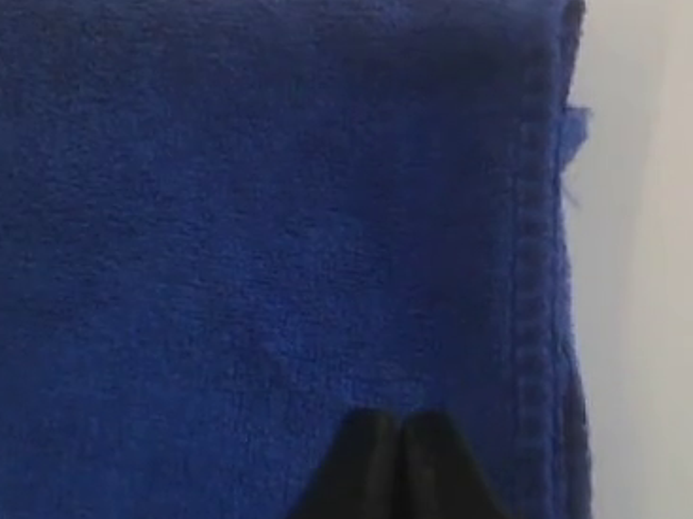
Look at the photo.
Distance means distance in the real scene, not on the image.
the spot at (x=692, y=83) → the spot at (x=236, y=385) length ... 3.9 inches
the spot at (x=644, y=255) observed depth ... 6.5 inches
viewer distance to the spot at (x=582, y=159) ... 6.7 inches
the spot at (x=291, y=425) depth value ... 6.0 inches
